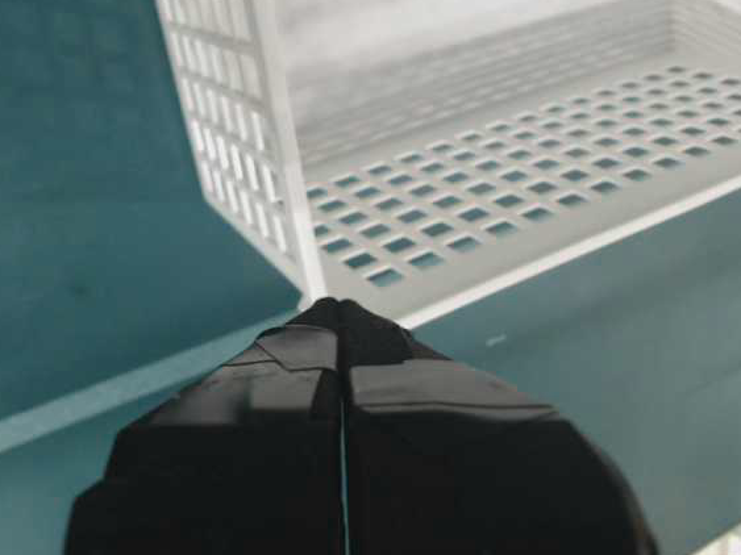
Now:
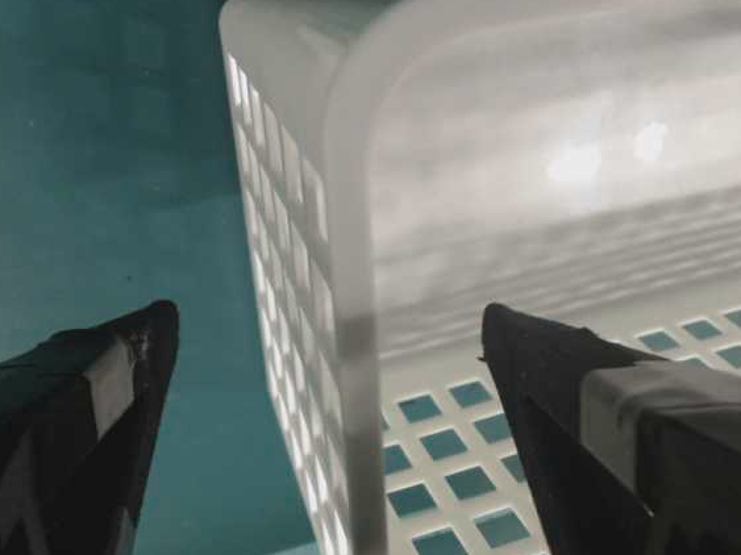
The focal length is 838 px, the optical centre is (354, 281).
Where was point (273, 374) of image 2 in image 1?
[207, 173]
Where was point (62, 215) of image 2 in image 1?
[46, 71]
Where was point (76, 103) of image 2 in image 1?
out of view
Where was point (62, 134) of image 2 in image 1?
[41, 12]
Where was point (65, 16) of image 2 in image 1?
out of view
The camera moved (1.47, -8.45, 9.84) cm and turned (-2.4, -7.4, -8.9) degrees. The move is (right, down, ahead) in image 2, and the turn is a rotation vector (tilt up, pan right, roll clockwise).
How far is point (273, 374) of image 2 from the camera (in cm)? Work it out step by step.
Match in image 1: (207, 173)
Lens distortion: small
Corrected for the turn = (207, 173) rotated by (2.4, 7.4, 8.9) degrees = (337, 126)
Shift in y = 126 - 374 = -248 px
Pixels from centre = 126 - 281 = -155 px
Depth = (focal length × move down - pixels from centre × move ahead) / shift = (838 × (-8.45) - (-155) × 9.84) / (-248) = (-7081.1 - (-1525.2)) / (-248) = -5555.9 / (-248) = 22.4 cm
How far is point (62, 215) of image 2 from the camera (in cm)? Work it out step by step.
Match in image 1: (46, 71)
Lens distortion: small
Corrected for the turn = (46, 71) rotated by (2.4, 7.4, 8.9) degrees = (198, 5)
Shift in y = 5 - 215 = -210 px
Pixels from centre = 5 - 281 = -276 px
Depth = (focal length × move down - pixels from centre × move ahead) / shift = (838 × (-8.45) - (-276) × 9.84) / (-210) = (-7081.1 - (-2715.84)) / (-210) = -4365.26 / (-210) = 20.8 cm
